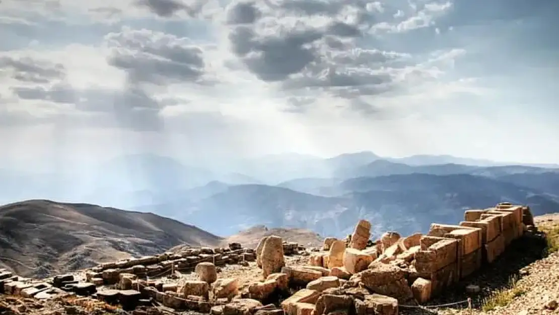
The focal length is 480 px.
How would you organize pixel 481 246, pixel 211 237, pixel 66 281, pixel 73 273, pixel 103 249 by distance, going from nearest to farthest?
pixel 481 246
pixel 66 281
pixel 73 273
pixel 103 249
pixel 211 237

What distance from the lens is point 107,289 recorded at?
19.1 m

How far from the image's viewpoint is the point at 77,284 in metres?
18.6

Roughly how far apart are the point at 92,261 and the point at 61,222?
14.4 metres

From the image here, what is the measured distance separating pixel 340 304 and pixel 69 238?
42.5 metres

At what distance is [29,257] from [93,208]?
99.3 feet

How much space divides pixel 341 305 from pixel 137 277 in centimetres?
1098

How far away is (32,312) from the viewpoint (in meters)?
14.2

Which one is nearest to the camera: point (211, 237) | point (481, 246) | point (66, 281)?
point (481, 246)

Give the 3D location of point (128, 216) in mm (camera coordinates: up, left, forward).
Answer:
(-8854, 22473, 71812)

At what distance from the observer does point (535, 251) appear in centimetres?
1662

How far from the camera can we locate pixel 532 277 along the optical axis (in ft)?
45.0

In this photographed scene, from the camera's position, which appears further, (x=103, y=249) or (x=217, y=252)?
(x=103, y=249)

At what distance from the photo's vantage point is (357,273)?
1530 cm

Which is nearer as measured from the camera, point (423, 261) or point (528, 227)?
point (423, 261)

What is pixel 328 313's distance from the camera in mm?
12023

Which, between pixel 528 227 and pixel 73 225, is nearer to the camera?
pixel 528 227

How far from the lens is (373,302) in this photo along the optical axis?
11719 millimetres

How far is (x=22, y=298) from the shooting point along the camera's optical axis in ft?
53.5

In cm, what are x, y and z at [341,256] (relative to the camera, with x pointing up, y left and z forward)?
(-411, -257, 2006)

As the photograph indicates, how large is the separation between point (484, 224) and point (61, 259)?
3739cm

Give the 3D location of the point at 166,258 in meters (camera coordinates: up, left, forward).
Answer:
(-5.25, 5.87, 25.14)

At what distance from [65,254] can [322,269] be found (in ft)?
109
